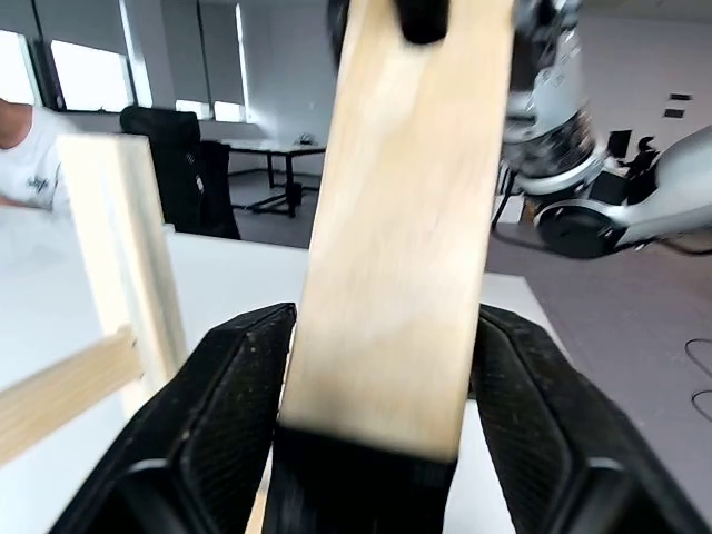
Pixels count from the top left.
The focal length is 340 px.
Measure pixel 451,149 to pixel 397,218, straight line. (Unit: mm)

21

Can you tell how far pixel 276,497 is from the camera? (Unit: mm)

76

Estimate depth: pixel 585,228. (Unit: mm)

298

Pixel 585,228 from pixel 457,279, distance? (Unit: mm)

283

